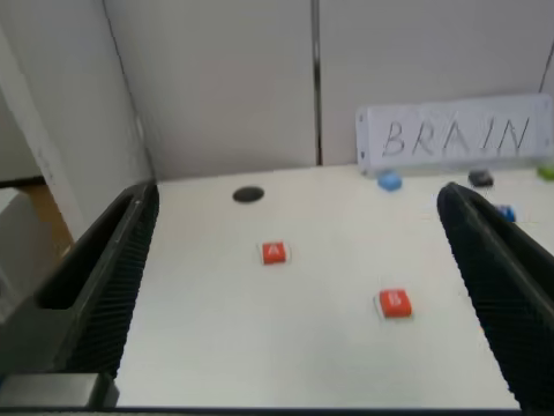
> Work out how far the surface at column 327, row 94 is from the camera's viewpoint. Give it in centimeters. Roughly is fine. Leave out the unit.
67
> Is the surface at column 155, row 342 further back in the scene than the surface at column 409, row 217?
Nope
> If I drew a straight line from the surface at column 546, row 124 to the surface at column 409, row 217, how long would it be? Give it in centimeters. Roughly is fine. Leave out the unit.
33
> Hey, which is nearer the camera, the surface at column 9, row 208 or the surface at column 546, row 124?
surface at column 546, row 124
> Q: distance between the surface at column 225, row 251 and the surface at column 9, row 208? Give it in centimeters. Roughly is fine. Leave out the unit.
109
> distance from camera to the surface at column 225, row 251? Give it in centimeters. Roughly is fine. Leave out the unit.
56
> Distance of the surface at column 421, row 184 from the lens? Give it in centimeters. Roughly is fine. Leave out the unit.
66
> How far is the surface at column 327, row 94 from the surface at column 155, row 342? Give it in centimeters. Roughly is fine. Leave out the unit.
49
